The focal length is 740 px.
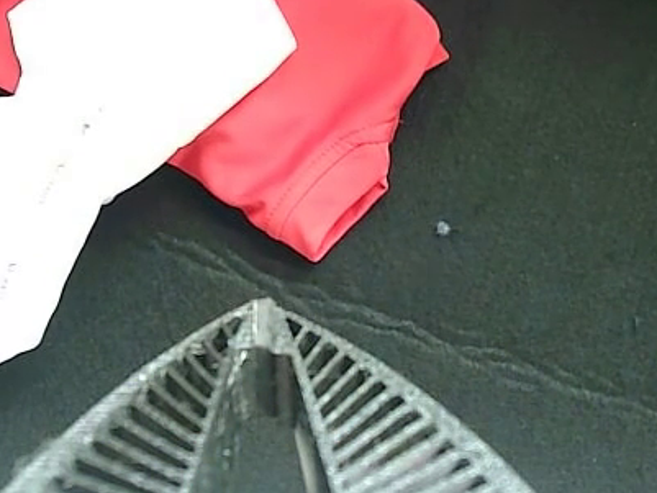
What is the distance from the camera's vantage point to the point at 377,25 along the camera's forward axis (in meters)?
0.35

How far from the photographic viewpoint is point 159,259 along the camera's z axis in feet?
1.30

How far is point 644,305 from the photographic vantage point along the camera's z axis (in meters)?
0.32

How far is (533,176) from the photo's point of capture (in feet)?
1.14

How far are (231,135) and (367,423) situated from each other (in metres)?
0.26

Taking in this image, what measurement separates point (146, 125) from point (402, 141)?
12.4 centimetres

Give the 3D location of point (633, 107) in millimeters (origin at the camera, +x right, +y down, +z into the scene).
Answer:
(141, -64, 341)

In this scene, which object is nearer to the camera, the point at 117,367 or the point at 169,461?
the point at 169,461

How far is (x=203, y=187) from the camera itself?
39.6 centimetres

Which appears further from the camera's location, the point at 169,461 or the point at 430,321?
the point at 430,321

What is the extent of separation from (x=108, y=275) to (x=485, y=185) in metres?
0.20

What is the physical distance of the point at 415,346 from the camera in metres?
0.34

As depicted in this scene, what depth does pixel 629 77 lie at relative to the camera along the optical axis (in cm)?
34.4

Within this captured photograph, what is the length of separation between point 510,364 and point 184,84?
0.645 ft

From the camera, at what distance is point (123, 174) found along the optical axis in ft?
1.14

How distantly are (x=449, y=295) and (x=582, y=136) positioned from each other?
0.10 meters

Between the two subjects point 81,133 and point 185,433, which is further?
point 81,133

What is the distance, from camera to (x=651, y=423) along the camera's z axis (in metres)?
0.31

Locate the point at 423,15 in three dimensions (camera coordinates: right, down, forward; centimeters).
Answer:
(4.6, -11.1, 35.4)

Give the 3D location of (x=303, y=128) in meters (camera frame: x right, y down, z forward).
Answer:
(-0.011, -0.055, 0.346)
